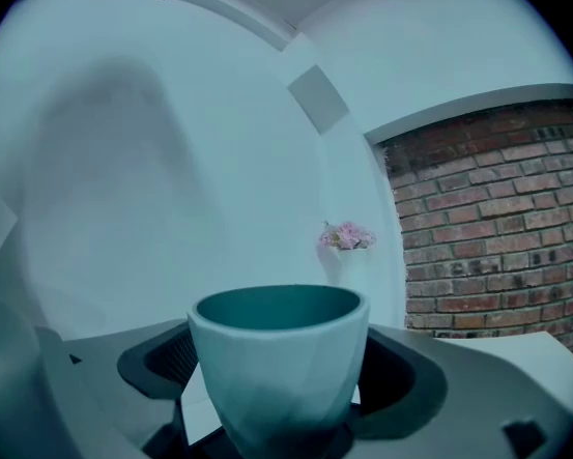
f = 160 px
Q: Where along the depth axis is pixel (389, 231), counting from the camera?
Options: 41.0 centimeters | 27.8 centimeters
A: 41.0 centimeters
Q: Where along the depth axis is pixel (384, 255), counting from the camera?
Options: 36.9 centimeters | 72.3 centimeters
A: 36.9 centimeters
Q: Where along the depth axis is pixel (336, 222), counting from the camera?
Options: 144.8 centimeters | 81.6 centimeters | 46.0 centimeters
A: 46.0 centimeters
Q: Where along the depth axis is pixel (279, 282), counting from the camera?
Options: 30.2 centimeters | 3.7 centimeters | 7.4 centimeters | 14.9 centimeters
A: 30.2 centimeters
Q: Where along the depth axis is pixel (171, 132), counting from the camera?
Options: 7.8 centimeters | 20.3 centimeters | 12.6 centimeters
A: 20.3 centimeters
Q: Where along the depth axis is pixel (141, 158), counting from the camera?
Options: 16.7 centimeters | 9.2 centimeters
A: 16.7 centimeters
